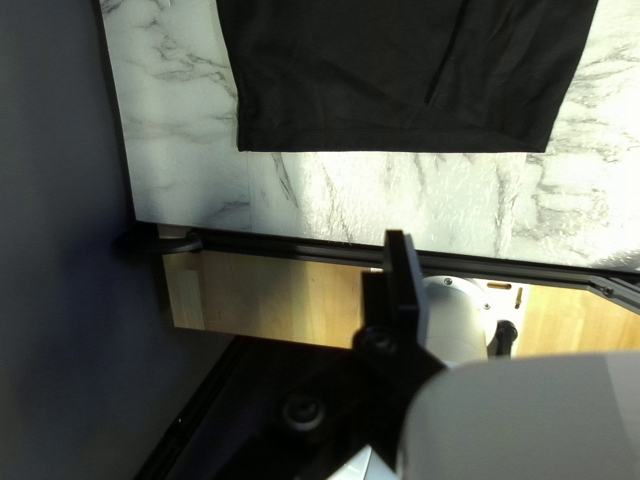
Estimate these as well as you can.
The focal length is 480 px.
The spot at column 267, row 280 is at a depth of 64.2 cm.
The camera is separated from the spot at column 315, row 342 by 66.3 cm.
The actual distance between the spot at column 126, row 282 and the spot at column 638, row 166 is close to 62.0 cm.
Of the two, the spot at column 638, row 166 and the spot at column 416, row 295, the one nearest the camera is the spot at column 416, row 295.
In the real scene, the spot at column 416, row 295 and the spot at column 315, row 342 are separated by 56.9 cm, point to point.
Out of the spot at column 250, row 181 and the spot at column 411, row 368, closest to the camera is the spot at column 411, row 368.
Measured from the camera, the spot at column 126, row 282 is 65.5 cm away.
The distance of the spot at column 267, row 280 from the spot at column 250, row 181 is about 13.9 cm.
